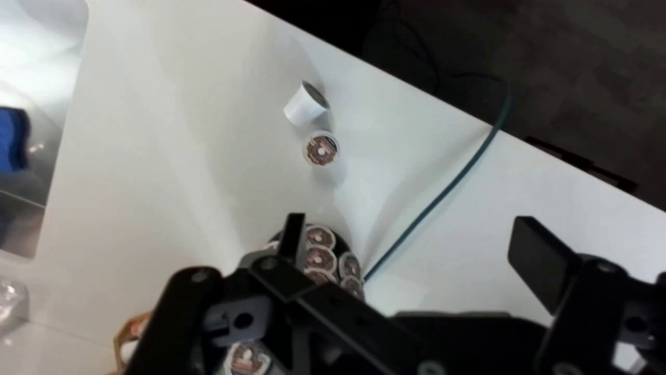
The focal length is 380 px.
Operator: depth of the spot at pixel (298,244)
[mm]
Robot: around 132 millimetres
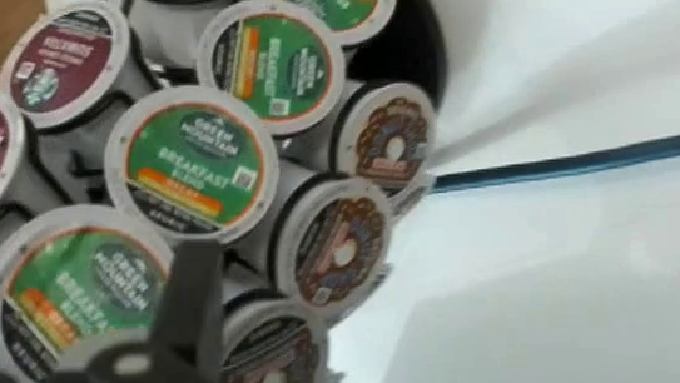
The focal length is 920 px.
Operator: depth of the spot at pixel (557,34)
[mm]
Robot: around 391 millimetres
